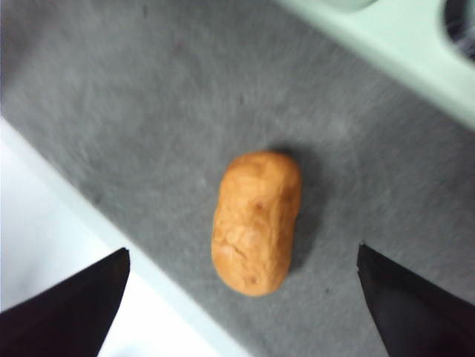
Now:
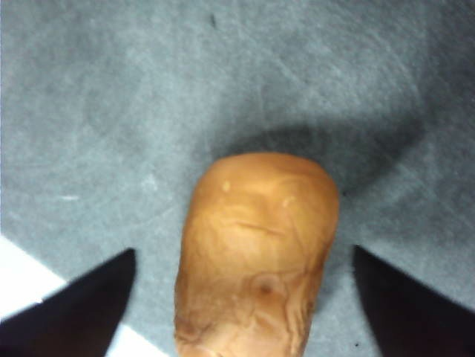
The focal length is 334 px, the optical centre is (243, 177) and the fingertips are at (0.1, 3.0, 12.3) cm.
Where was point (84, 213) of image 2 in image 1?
[161, 202]
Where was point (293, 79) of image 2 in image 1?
[281, 125]
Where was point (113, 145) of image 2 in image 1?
[184, 161]
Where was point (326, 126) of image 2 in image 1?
[299, 148]
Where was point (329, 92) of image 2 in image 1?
[300, 131]
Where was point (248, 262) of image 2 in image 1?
[250, 193]
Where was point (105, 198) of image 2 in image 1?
[175, 193]
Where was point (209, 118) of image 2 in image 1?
[237, 146]
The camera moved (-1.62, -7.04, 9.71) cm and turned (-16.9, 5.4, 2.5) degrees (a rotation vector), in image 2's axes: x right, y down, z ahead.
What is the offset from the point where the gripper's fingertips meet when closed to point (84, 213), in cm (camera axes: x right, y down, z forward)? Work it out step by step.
In image 1: (161, 202)
Lens distortion: small
Corrected for the turn = (161, 202) rotated by (16.9, -5.4, -2.5) degrees = (123, 106)
Disparity in y = 106 - 213 = -107 px
Pixels from centre = 106 - 177 = -71 px
Depth = (focal length · move down - pixels from centre · move ahead) / disparity = (334 · (-7.04) - (-71) · 9.71) / (-107) = (-2351.36 - (-689.41)) / (-107) = -1661.95 / (-107) = 15.5 cm
Right of the camera = (x - centre x) · depth / focal length = (84 - 243) · 15.5 / 334 = -7.4 cm
Down from the camera = (y - centre y) · depth / focal length = (213 - 177) · 15.5 / 334 = 1.7 cm
Offset = (right, down, depth) - fingertips = (-7.4, 1.7, 15.5) - (0.1, 3.0, 12.3) = (-7.5, -1.3, 3.2) cm
Between the fingers? no
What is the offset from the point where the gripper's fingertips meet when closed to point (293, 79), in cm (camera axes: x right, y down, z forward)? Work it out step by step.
In image 1: (281, 125)
Lens distortion: small
Corrected for the turn = (281, 125) rotated by (16.9, -5.4, -2.5) degrees = (246, 15)
Disparity in y = 15 - 79 = -64 px
Pixels from centre = 15 - 177 = -162 px
Depth = (focal length · move down - pixels from centre · move ahead) / disparity = (334 · (-7.04) - (-162) · 9.71) / (-64) = (-2351.36 - (-1573.02)) / (-64) = -778.34 / (-64) = 12.2 cm
Right of the camera = (x - centre x) · depth / focal length = (293 - 243) · 12.2 / 334 = 1.8 cm
Down from the camera = (y - centre y) · depth / focal length = (79 - 177) · 12.2 / 334 = -3.6 cm
Offset = (right, down, depth) - fingertips = (1.8, -3.6, 12.2) - (0.1, 3.0, 12.3) = (1.7, -6.6, -0.1) cm
Between the fingers? no
